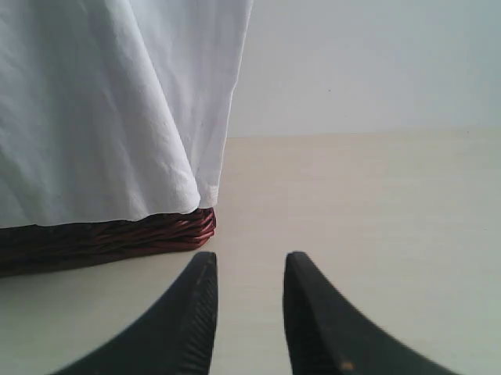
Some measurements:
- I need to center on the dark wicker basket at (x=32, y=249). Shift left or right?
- Left
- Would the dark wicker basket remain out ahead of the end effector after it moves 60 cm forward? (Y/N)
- N
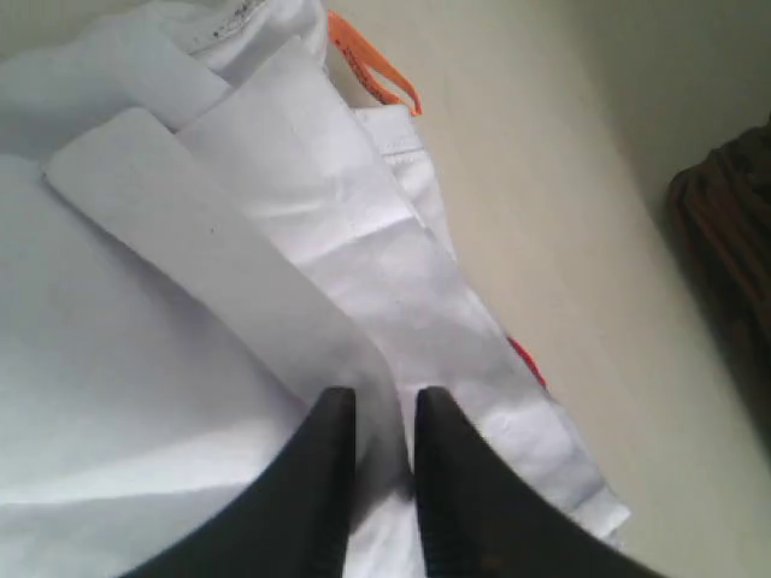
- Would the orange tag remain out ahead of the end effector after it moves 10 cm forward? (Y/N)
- Y
